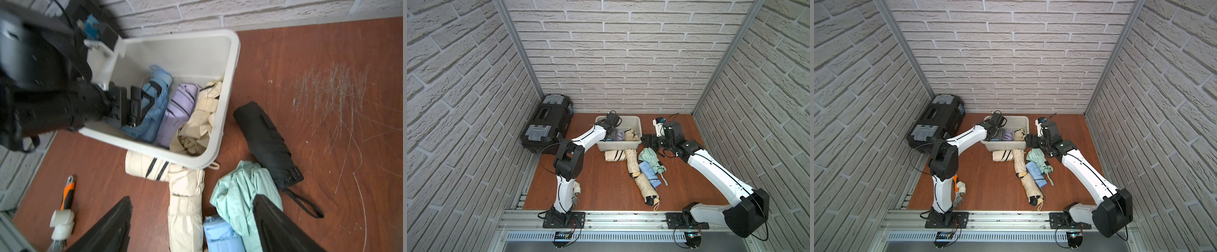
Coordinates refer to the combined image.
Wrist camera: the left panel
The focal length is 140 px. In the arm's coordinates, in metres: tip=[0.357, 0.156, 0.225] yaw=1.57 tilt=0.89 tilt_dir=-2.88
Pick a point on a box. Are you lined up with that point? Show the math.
Box: at (236, 54)
Where the gripper would land if it went straight down: (223, 193)
Error right in the image ≈ 0.042 m
Error up in the image ≈ 0.183 m
Image right, in the arm's axes = (cos(yaw), sin(yaw)) = (cos(1.57), sin(1.57)) = (0.001, 1.000)
Image up, in the arm's axes = (-sin(yaw), cos(yaw)) = (-1.000, 0.001)
Move = error right · image right + error up · image up = 0.042 · (0.001, 1.000) + 0.183 · (-1.000, 0.001) = (-0.183, 0.042) m
New position = tip + move = (0.357, 0.156) + (-0.183, 0.042) = (0.174, 0.198) m
Distance to move = √((-0.183)² + 0.042²) = 0.188 m
Lined up (within 0.02 m)? 0.188 ≥ 0.02, so no
